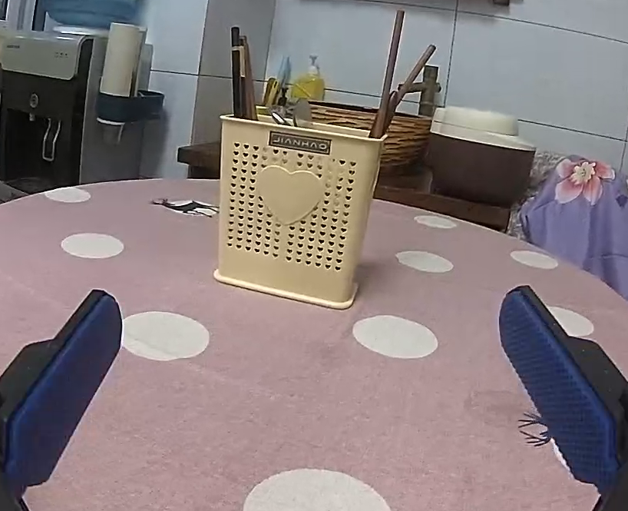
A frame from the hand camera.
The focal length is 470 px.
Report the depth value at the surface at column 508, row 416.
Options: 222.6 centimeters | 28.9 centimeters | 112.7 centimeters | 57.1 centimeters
28.9 centimeters
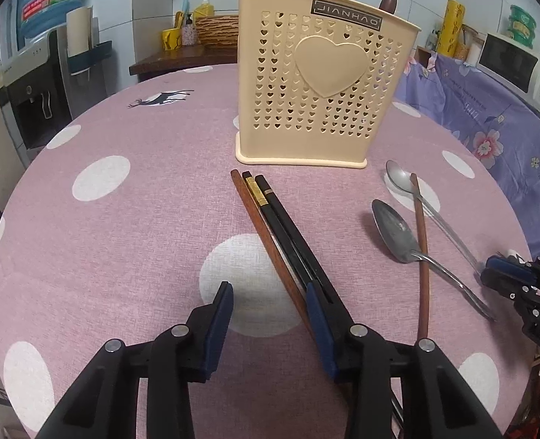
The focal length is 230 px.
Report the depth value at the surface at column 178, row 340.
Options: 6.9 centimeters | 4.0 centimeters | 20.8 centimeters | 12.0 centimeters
6.9 centimeters
